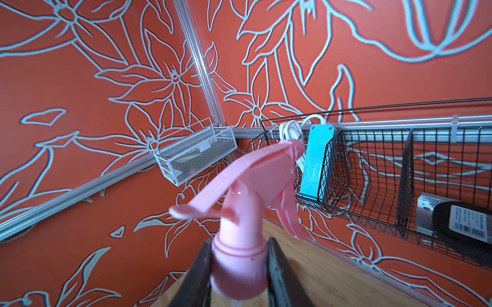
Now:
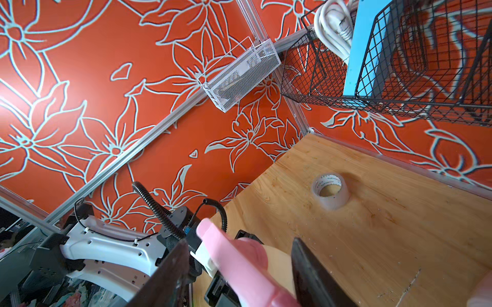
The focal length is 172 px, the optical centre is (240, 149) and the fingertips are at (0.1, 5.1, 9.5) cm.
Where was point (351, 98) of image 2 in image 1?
[313, 201]
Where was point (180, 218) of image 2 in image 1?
out of view
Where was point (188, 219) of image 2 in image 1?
out of view
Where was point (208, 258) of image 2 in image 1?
out of view
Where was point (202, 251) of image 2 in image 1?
out of view
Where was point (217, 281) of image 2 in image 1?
out of view
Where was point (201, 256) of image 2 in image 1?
out of view
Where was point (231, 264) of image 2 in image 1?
out of view
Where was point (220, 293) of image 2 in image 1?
out of view
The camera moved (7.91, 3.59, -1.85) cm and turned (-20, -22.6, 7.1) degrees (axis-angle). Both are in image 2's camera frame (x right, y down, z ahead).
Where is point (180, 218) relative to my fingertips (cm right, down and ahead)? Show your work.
Same point in image 1: out of view, so can't triangulate
Depth ≈ 29.9 cm
Right of the camera ≈ -10.4 cm
Down from the camera ≈ 11.2 cm
From the fingertips = (right, down, depth) - fingertips = (-10.4, 11.2, 29.9) - (0.1, 5.1, 9.5) = (-10.5, 6.1, 20.4) cm
Between the fingers? no
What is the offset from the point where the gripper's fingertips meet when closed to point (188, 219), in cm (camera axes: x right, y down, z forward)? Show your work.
Same point in image 1: out of view, so can't triangulate
Depth ≈ 30.1 cm
Right of the camera ≈ -9.0 cm
Down from the camera ≈ 11.4 cm
From the fingertips = (right, down, depth) - fingertips = (-9.0, 11.4, 30.1) - (0.1, 5.1, 9.5) = (-9.1, 6.3, 20.6) cm
Between the fingers? no
